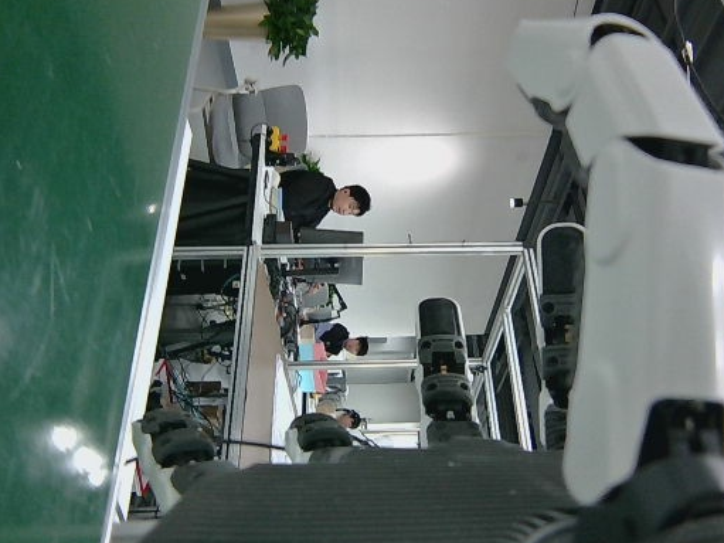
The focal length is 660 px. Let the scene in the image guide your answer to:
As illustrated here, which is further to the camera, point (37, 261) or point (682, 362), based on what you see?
point (37, 261)

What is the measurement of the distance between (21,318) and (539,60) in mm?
236

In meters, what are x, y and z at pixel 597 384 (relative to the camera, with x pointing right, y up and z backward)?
(0.042, -0.020, -0.116)

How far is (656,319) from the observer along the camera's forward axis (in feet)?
0.368

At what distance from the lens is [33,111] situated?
1.020 feet

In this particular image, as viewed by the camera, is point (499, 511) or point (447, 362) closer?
point (499, 511)

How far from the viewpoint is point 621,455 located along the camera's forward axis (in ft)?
0.358

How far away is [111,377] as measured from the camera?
1.274 feet

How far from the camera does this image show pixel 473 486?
0.112 m

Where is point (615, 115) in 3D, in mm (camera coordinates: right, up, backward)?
(66, 40, -168)

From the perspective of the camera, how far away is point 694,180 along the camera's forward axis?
0.133 m

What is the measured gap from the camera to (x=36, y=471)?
29.5 cm

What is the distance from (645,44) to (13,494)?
291 millimetres

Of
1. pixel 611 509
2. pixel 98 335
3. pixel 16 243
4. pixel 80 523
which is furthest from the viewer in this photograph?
pixel 98 335

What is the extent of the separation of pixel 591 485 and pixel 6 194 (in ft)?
0.868

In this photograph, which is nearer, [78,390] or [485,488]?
[485,488]

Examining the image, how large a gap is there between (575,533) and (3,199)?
0.264 meters

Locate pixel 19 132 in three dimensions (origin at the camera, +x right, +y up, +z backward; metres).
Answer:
(-0.152, 0.062, -0.297)

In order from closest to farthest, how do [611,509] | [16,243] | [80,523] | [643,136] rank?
[611,509] < [643,136] < [16,243] < [80,523]

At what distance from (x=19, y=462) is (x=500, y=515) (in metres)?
0.247

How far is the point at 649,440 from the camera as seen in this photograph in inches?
4.20

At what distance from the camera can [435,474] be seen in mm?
115

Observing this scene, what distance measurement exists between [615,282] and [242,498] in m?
0.076
